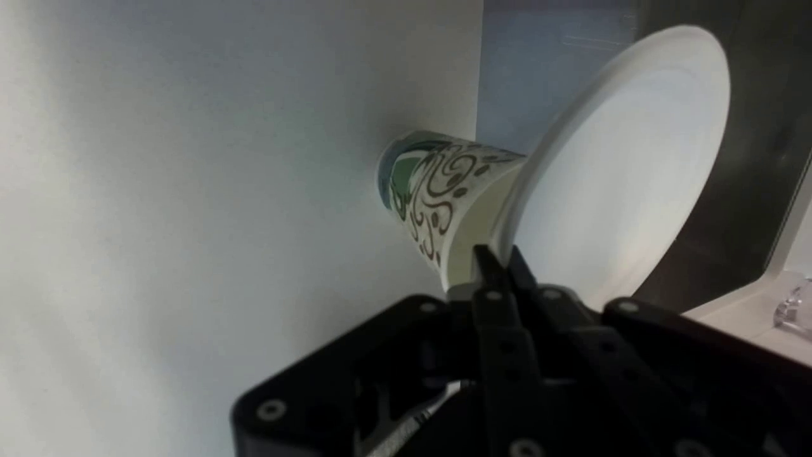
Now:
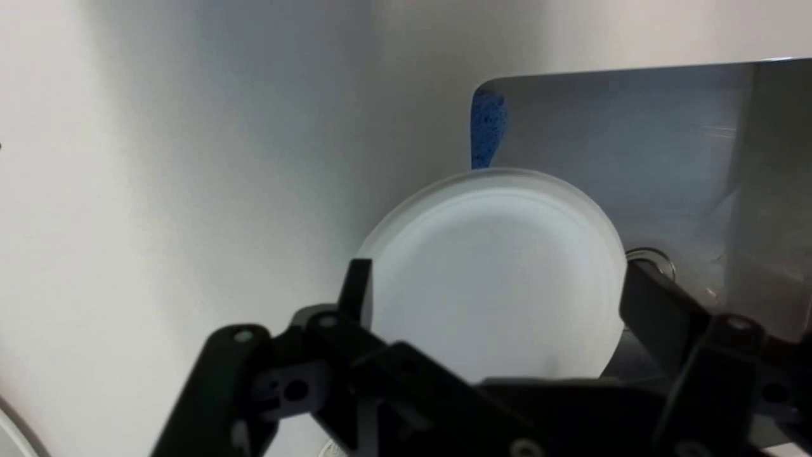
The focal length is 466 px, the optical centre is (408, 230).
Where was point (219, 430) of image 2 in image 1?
on the gripper
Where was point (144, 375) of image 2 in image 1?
[75, 336]
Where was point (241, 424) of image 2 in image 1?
on the gripper
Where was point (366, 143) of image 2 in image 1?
[363, 21]
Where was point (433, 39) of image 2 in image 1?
out of view
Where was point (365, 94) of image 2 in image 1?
out of view
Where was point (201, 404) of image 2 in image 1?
on the gripper
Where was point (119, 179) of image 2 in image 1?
[11, 56]
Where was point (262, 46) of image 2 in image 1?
out of view
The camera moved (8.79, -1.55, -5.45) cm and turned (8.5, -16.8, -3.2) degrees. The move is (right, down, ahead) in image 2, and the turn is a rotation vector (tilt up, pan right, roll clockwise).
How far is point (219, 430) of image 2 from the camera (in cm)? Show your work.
Match in image 1: it moves with the camera, so can't triangulate
Estimated depth ≈ 8.1 cm
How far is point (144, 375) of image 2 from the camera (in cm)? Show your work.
Match in image 1: (75, 336)
Lens distortion: small
Corrected for the turn = (75, 336) rotated by (-8.5, 16.8, 3.2) degrees = (235, 377)
Disparity in x = 235 - 144 = 91 px
Pixels from centre = 235 - 408 = -173 px
Depth = (focal length * move right - pixels from centre * move ahead) / disparity = (466 * 8.79 - (-173) * (-5.45)) / 91 = (4096.14 - 942.85) / 91 = 3153.29 / 91 = 34.7 cm
